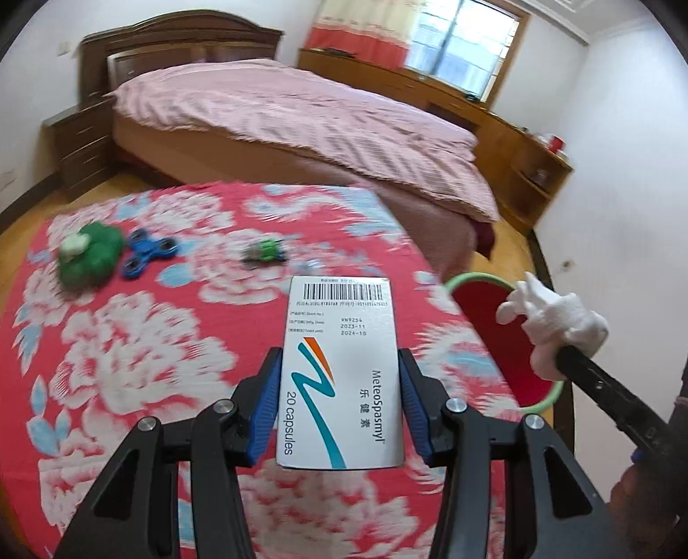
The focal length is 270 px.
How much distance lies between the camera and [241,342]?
0.214m

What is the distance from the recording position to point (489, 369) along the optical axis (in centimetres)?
26.0

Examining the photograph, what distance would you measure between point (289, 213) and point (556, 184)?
247.0 centimetres

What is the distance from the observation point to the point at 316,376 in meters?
0.104

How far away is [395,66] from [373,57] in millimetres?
280

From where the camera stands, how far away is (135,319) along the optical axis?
0.631ft

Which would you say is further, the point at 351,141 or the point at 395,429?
the point at 351,141

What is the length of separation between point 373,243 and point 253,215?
6.33 inches

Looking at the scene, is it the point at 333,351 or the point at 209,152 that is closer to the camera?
the point at 333,351

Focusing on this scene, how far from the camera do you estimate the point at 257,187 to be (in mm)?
378

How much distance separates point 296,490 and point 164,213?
0.338m

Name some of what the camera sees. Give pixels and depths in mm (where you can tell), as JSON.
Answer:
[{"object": "green plush toy", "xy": [91, 253]}, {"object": "small green toy", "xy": [266, 253], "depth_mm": 273}, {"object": "table", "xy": [123, 345], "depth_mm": 172}, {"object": "white medicine box", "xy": [341, 368], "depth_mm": 106}, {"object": "blue fidget spinner", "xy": [151, 253], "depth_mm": 237}]

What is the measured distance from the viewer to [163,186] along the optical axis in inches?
43.05

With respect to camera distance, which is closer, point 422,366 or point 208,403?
point 208,403

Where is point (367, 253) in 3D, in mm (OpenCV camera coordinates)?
(29, -33, 338)

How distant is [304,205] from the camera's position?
1.233 feet

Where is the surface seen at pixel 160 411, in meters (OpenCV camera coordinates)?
(-0.137, 0.098, 0.152)

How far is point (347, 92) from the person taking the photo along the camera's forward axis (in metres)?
1.645
